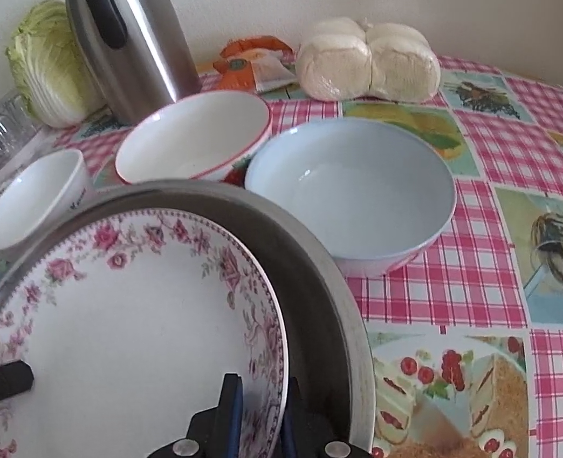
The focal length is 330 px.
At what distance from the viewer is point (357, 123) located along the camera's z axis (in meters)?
0.209

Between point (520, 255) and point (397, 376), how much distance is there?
13.0 centimetres

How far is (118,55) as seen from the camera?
0.317 meters

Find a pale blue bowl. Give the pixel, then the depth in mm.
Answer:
(355, 193), 205 mm

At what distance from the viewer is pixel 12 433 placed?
10.9 cm

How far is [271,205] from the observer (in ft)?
0.525

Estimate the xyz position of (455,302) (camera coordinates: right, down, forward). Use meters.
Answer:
(0.106, 0.039, 0.177)

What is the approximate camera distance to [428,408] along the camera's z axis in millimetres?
140

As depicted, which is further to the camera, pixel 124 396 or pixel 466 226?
pixel 466 226

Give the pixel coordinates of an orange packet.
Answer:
(247,57)

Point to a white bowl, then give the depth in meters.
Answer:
(38,199), 0.266 meters

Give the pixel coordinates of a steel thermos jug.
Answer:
[128, 26]

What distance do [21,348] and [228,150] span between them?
0.208 meters

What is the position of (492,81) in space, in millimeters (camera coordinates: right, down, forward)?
(294, -223, 364)

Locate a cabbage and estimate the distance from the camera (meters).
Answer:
[48, 62], 0.331 meters

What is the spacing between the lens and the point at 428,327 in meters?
0.169

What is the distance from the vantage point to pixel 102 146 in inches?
14.38

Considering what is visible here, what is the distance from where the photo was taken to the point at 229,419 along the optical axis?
0.084 metres

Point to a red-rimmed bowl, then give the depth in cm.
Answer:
(193, 133), 26.8 cm

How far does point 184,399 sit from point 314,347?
0.068 m

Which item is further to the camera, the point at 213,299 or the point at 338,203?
the point at 338,203

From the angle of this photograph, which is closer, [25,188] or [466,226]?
[466,226]

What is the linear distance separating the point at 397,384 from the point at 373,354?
2.1cm
